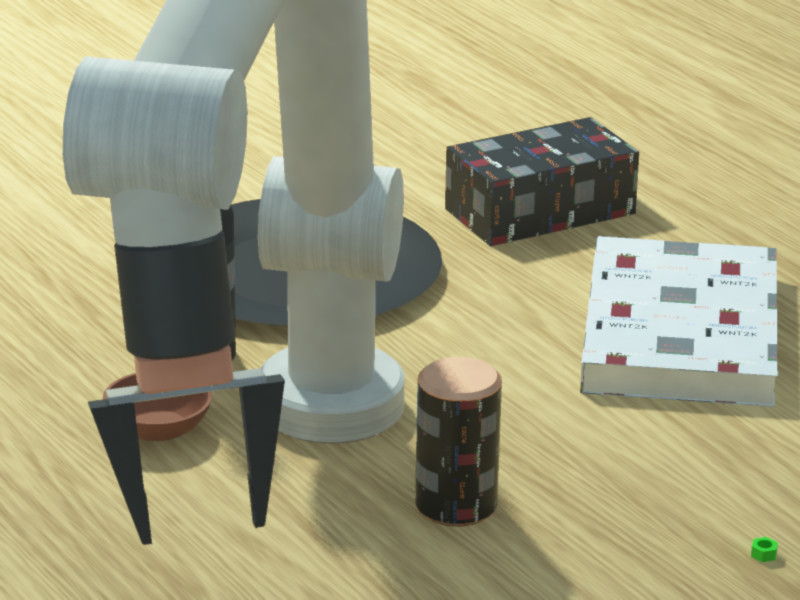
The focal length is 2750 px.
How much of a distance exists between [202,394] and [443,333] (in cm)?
26.0

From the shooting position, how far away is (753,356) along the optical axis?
2.372 m

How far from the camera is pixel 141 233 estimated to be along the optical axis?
1827 millimetres

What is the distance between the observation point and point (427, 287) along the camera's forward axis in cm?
251.1

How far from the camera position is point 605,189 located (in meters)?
2.654

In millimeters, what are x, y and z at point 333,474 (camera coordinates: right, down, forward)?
(-54, 143, 2249)

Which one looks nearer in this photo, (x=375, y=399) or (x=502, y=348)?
(x=375, y=399)

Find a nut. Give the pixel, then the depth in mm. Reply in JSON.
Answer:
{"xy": [764, 549], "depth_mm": 2140}

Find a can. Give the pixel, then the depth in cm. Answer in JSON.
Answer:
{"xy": [458, 441], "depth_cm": 214.0}

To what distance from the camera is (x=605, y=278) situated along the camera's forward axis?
8.193 feet

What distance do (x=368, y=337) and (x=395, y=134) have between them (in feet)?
1.936

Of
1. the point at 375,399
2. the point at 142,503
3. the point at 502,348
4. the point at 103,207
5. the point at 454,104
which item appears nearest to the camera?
the point at 142,503

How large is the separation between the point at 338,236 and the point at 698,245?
0.476 m

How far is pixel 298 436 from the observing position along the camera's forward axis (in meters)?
2.291

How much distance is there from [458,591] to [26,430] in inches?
16.80

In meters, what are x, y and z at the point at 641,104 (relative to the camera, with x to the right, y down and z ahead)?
(0.257, -0.208, 2.922)

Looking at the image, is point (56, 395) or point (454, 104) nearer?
point (56, 395)

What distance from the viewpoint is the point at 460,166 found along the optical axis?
8.658 ft

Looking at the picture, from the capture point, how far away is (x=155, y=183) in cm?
181.2
